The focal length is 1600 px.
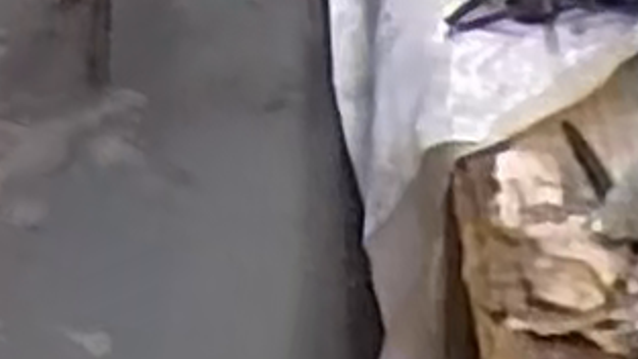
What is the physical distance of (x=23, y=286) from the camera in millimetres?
2013

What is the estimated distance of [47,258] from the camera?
81.14 inches

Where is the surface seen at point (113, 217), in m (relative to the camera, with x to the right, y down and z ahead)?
(-0.265, 0.048, 2.107)

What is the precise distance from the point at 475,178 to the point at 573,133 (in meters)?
0.05

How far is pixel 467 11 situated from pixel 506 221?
0.18m

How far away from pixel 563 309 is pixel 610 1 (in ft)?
0.84

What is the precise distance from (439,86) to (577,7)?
0.09m

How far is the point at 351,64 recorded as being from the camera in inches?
54.18

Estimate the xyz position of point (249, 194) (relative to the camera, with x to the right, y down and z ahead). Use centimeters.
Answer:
(-8.7, 1.9, 204.6)

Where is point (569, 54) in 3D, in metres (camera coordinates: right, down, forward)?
(0.130, -0.065, 0.825)

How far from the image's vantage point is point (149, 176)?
2.21 meters

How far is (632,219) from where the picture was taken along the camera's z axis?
2.249 feet

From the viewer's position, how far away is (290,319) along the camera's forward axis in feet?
5.86

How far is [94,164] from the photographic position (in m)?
2.20

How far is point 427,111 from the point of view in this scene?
31.99 inches

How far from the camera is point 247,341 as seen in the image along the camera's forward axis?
1802mm

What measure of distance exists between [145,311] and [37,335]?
132 millimetres

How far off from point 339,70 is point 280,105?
2.771 feet

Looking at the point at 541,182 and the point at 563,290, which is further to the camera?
the point at 541,182
